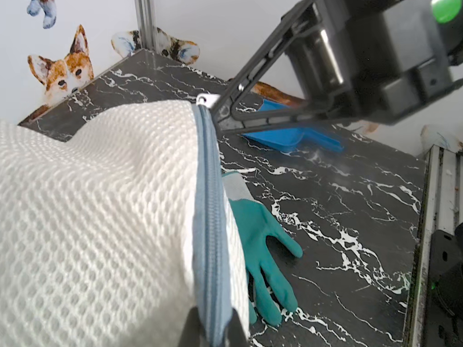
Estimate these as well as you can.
- the teal glove seen at (259, 226) left or right of hand: right
- fingertip plane to the teal glove seen at (259, 226) (mm): 308
